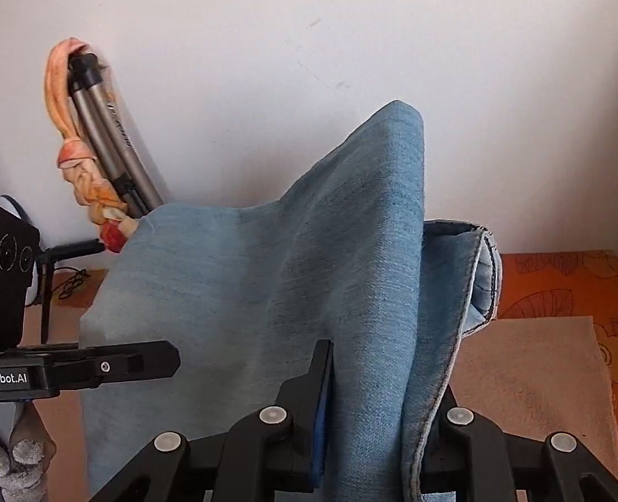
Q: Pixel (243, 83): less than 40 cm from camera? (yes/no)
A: yes
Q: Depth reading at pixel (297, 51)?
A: around 23.6 cm
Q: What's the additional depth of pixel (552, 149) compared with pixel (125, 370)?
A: around 8.0 cm
